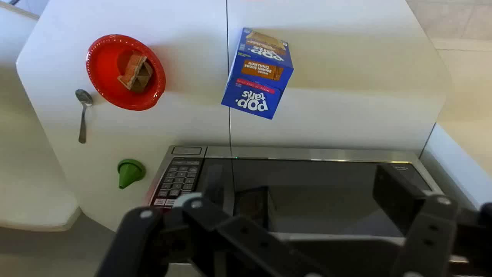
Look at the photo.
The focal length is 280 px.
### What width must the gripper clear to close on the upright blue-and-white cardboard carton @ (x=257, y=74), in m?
0.088

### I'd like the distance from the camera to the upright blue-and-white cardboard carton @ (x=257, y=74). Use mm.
432

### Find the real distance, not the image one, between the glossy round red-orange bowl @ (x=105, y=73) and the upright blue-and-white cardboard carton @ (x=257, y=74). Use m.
0.327

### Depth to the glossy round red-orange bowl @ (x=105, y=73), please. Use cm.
56.3

